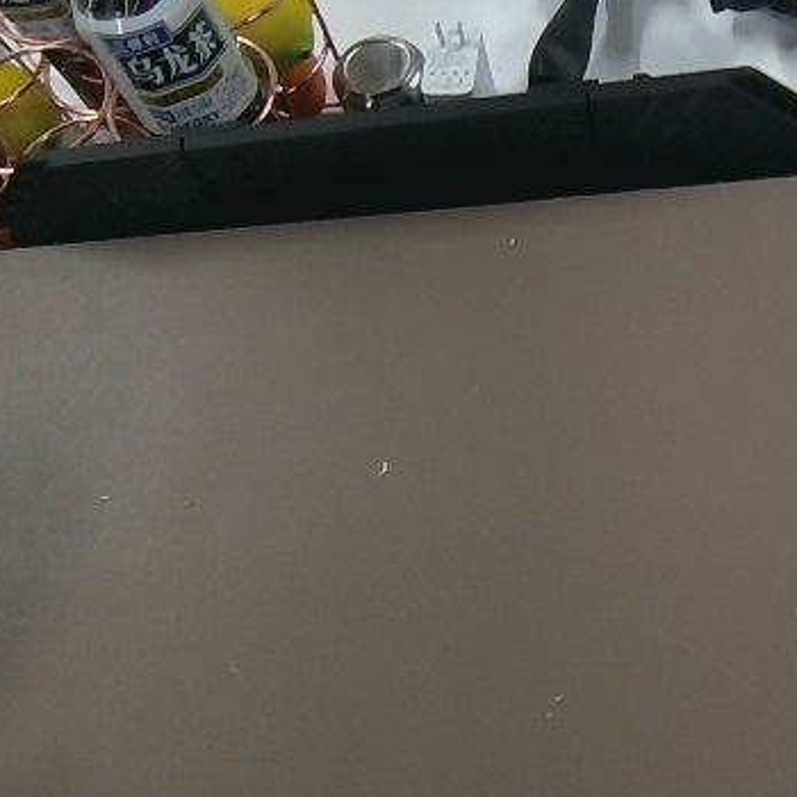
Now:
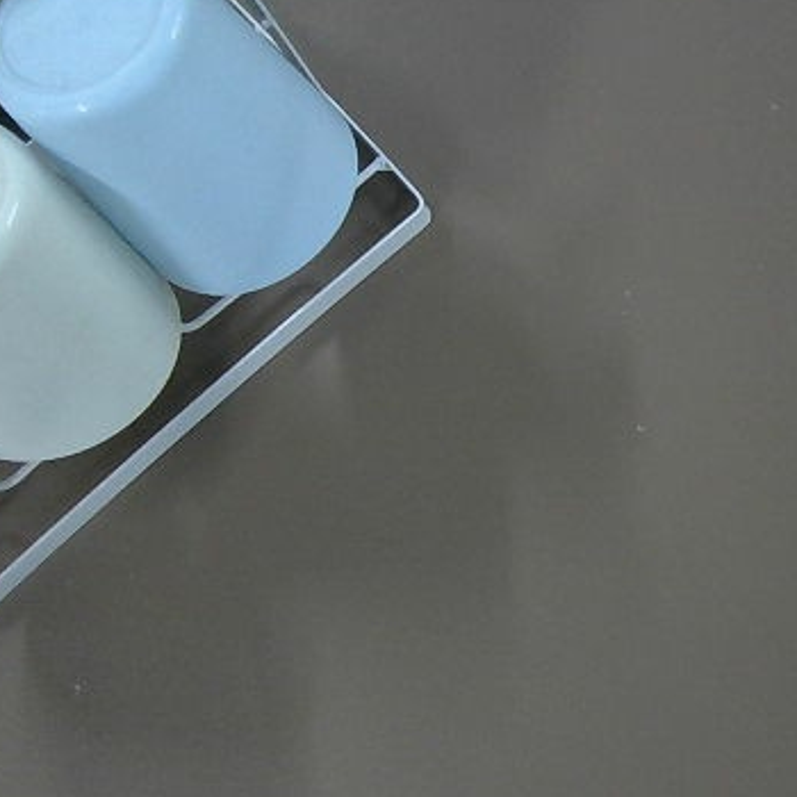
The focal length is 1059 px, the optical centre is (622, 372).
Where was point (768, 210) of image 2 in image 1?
[207, 788]
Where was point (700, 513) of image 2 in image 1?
out of view
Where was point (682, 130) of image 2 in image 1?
[136, 700]
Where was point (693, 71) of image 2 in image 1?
[159, 634]
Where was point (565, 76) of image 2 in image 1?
[35, 643]
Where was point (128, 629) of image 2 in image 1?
out of view
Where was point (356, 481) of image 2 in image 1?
out of view
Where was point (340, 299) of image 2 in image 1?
out of view
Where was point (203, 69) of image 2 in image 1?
out of view
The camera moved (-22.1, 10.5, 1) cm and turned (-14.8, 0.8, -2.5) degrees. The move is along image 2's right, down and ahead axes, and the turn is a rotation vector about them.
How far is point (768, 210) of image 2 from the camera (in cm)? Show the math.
In image 1: (207, 788)
Lens distortion: small
Corrected for the turn = (207, 788) rotated by (14.8, -0.8, 2.5) degrees = (205, 480)
Shift in x = 205 − 768 = -563 px
Pixels from centre = 205 − 622 = -417 px
Depth = (focal length × move right − pixels from centre × move ahead) ÷ shift = (1059 × (-22.1) − (-417) × 1) ÷ (-563) = (-23403.9 − (-417)) ÷ (-563) = -22986.9 ÷ (-563) = 40.8 cm
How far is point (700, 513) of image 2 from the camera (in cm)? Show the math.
In image 1: out of view, so can't triangulate
Depth by eye ≈ 38.5 cm
